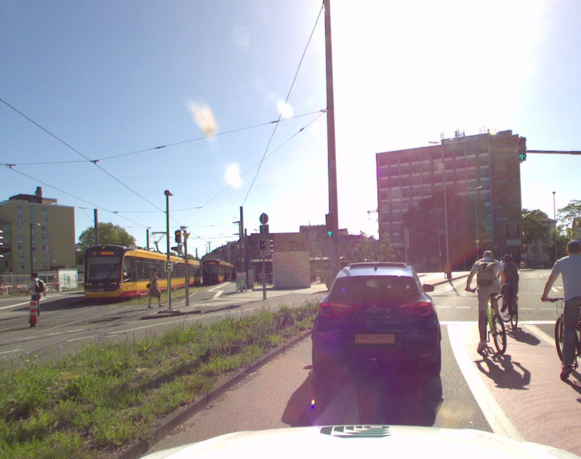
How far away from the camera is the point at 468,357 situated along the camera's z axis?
650cm

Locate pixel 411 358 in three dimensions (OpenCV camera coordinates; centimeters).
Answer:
(155, 162, 513)

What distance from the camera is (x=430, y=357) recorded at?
511 cm

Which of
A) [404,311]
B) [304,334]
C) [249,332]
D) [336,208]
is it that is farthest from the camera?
[336,208]

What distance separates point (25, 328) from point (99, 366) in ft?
34.5

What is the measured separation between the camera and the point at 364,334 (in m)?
5.44

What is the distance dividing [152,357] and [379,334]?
3.55 meters

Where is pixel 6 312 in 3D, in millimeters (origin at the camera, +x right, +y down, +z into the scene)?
(-13064, 3931, 21663)

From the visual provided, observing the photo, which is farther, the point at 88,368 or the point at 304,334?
the point at 304,334

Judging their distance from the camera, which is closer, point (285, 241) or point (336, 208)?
point (336, 208)

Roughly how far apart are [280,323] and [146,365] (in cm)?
367

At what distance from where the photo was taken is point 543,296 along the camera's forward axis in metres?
5.74

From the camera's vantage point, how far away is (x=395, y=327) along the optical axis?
5.19 metres

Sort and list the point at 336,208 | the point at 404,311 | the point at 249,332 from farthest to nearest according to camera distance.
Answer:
the point at 336,208
the point at 249,332
the point at 404,311

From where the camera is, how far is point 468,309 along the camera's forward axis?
13.3 metres

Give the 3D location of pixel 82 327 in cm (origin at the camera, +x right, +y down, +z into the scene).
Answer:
(-628, 303, 1388)

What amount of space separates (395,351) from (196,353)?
3.30m

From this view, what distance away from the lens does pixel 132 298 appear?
28.2 m

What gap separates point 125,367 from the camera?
19.5 feet

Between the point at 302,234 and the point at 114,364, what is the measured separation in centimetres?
6546

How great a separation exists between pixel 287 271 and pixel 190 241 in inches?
518

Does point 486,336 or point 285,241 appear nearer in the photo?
point 486,336

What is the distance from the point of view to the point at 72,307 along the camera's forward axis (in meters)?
24.0
